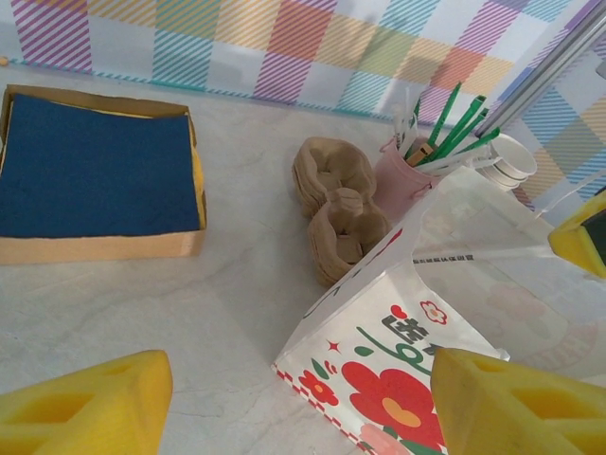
Of the point at x=331, y=183 and the bag at x=407, y=371, the more remote from the camera is the point at x=331, y=183.
Depth comparison of the point at x=110, y=48 and the point at x=171, y=322: the farther is the point at x=110, y=48.
The depth of the point at x=431, y=230 is 12.5in.
Of the point at x=481, y=294 and the point at x=509, y=96, the camera is farther from the point at x=509, y=96.
